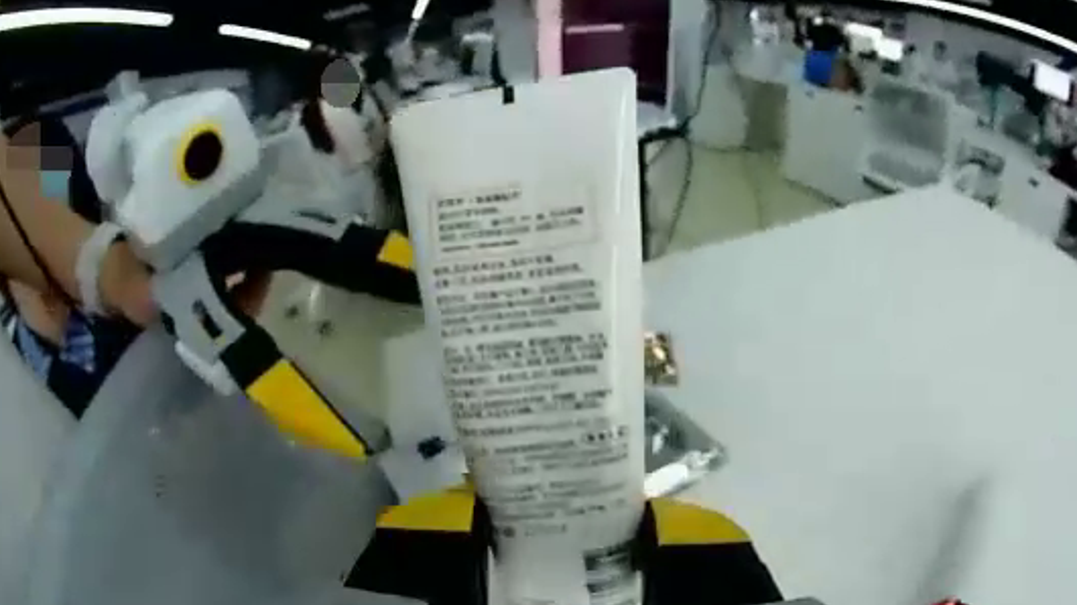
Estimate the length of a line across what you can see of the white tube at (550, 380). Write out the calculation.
True size ≈ 4.3 cm
Edges: (446, 384), (643, 377)
Size in pixels = √((643 - 446)² + (384 - 377)²) = 197 px
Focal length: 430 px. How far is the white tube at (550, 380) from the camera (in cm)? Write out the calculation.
Distance = focal length × true size / size in pixels = 430 × 4.3 / 197 = 9.4 cm
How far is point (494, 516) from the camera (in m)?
0.092
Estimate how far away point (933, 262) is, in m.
0.441
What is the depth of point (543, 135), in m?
0.086
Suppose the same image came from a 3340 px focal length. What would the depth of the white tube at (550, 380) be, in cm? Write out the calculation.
Distance = focal length × true size / size in pixels = 3340 × 4.3 / 197 = 72.9 cm
